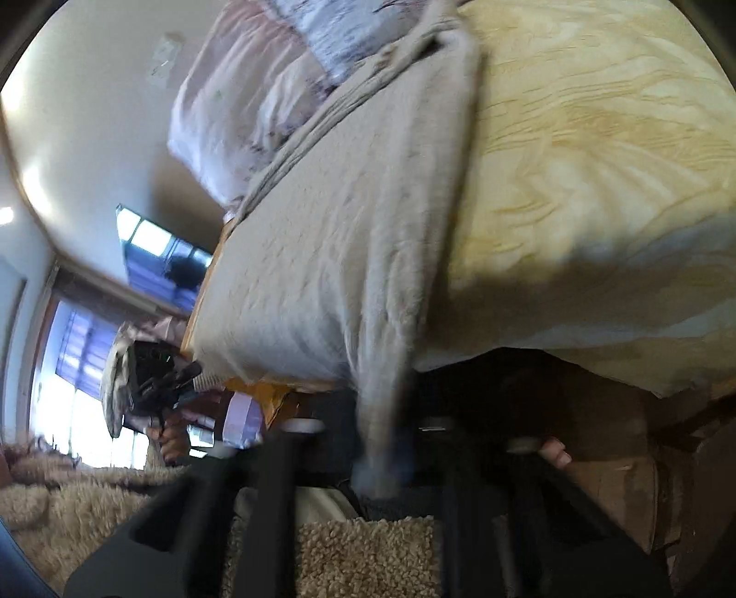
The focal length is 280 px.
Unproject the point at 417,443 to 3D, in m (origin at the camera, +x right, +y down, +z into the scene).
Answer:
(0.015, 0.042, 0.076)

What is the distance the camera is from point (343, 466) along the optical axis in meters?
0.067

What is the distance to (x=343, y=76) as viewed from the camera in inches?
13.63

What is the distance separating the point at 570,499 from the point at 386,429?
59mm

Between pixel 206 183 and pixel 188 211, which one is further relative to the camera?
pixel 188 211

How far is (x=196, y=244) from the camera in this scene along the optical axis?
109.5 centimetres

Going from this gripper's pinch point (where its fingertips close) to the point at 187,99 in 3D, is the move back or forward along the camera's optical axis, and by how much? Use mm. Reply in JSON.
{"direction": "forward", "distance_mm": 293}

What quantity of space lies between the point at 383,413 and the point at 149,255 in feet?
11.773

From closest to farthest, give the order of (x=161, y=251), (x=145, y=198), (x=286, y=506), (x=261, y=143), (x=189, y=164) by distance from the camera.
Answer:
1. (x=286, y=506)
2. (x=261, y=143)
3. (x=189, y=164)
4. (x=145, y=198)
5. (x=161, y=251)

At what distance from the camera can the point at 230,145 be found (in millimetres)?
509

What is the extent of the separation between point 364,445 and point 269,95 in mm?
586

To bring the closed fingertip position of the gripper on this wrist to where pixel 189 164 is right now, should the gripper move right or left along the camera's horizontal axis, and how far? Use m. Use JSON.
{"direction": "left", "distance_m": 0.512}

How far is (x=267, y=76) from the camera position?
0.392 meters

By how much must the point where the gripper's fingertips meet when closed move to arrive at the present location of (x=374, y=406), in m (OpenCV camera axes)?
(0.001, -0.004, -0.046)

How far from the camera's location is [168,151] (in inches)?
27.39

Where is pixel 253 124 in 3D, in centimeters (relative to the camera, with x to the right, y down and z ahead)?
(-23.7, -36.6, 47.5)

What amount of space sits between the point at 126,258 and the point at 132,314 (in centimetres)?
64.9

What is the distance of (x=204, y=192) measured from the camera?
0.861 metres

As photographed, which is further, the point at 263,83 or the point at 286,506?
the point at 263,83

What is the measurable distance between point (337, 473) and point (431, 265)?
0.061m

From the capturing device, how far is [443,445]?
0.238 feet

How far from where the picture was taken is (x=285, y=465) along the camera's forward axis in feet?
0.200

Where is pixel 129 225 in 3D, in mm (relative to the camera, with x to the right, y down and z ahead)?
(-2707, -848, 2298)

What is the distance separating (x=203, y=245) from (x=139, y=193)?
15.50 inches

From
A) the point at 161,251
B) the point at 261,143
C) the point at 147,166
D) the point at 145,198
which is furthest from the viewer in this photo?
the point at 161,251

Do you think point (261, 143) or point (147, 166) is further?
point (147, 166)

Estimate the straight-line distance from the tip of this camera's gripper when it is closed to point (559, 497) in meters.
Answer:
0.096
